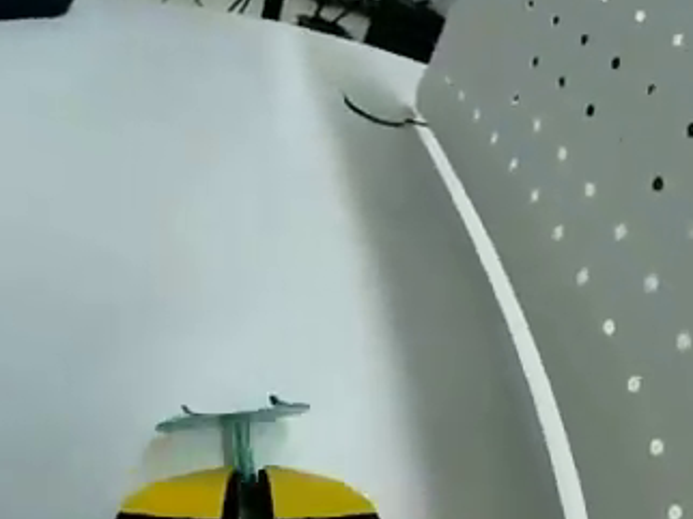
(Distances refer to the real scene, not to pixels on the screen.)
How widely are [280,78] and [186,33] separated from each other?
10.2 cm

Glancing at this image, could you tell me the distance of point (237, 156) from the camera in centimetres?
22.8

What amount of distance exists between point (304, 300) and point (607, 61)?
0.17 meters

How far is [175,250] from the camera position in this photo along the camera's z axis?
0.17 meters

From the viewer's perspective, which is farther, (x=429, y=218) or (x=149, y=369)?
(x=429, y=218)

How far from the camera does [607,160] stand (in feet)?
0.55

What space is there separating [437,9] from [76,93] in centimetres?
248.1

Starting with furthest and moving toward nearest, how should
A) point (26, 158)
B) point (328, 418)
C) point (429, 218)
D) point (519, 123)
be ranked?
1. point (429, 218)
2. point (519, 123)
3. point (26, 158)
4. point (328, 418)

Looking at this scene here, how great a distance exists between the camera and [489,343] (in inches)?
7.87

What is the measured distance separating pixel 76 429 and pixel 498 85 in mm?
263

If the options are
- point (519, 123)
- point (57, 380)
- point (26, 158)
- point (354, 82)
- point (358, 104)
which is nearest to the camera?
point (57, 380)

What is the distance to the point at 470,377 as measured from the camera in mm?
181

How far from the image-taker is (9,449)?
9.3cm

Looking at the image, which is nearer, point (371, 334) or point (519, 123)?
point (371, 334)

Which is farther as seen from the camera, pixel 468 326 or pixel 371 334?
pixel 468 326

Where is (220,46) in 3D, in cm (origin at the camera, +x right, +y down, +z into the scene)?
(-9.6, -17.5, 33.2)

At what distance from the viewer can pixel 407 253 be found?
0.22 m

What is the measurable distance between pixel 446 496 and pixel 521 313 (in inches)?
4.31

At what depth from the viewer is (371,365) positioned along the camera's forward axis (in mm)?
167

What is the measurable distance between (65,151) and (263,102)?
0.14 meters

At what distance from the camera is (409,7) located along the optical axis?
2086 millimetres

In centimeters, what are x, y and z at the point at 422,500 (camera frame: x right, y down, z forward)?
(2.9, 7.9, 13.6)

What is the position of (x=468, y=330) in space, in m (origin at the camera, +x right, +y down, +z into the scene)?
(0.056, 0.031, 0.200)
